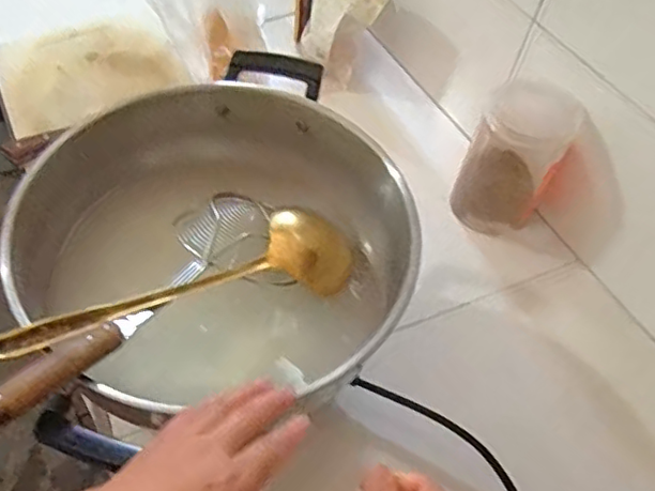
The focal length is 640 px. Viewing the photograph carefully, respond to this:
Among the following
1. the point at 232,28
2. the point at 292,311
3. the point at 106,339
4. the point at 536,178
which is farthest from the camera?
the point at 232,28

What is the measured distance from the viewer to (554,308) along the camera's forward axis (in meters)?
0.85

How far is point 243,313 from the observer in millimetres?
608

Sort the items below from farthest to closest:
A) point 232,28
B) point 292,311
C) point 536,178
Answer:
point 232,28
point 536,178
point 292,311

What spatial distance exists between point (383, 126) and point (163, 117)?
0.48 m

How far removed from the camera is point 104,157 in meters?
0.61

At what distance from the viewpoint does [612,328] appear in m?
0.84

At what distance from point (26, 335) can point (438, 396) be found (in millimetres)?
554

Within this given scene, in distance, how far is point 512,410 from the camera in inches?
33.21

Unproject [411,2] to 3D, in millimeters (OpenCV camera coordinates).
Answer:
(124, -382, 1047)

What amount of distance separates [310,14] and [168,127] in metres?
0.44

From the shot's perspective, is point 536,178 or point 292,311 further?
point 536,178

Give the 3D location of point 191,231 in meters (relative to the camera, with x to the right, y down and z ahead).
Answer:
(-0.132, -0.014, 0.602)

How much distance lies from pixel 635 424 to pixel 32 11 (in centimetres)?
115.3

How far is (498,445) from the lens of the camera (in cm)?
83.4

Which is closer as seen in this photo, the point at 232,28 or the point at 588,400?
the point at 588,400

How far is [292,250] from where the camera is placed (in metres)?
0.60

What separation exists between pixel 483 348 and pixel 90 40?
2.468ft

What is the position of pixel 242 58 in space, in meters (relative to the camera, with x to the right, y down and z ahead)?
(-0.092, -0.199, 0.677)

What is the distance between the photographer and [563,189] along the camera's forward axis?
82.3 centimetres

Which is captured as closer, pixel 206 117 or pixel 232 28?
pixel 206 117

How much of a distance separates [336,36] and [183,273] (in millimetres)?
514

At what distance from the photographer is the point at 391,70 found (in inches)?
39.23
